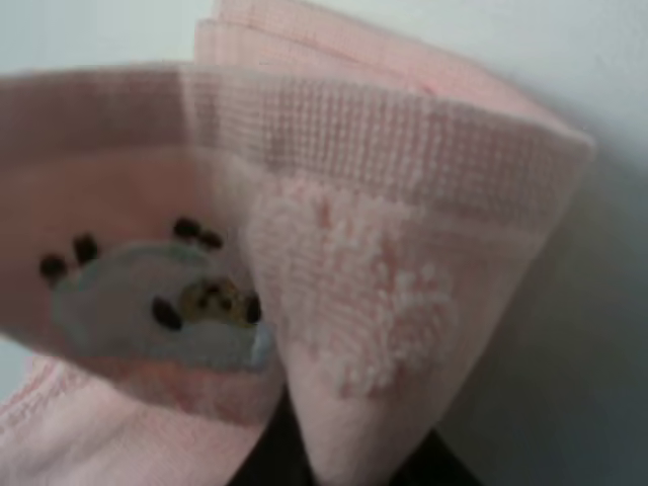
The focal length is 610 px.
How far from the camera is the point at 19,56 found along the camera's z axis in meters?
0.236

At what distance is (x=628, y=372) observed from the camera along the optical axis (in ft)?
0.305

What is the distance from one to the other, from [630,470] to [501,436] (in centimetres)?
2.1

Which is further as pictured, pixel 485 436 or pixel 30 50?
pixel 30 50

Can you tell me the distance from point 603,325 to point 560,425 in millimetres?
18

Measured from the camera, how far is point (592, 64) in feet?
0.309

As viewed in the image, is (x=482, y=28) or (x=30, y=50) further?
(x=30, y=50)

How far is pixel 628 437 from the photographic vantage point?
94 mm

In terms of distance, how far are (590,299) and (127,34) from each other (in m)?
0.151

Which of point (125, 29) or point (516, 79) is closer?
point (516, 79)

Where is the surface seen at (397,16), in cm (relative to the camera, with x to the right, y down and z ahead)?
(1.3, -4.3, 11.7)

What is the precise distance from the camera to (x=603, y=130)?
0.094 meters

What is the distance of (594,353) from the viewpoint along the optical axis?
0.317ft

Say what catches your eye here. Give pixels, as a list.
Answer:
- pink towel [385, 203]

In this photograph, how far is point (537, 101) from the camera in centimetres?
10.0

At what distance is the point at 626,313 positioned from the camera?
0.304 feet

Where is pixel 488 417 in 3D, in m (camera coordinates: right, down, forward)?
(0.028, 0.030, 0.110)
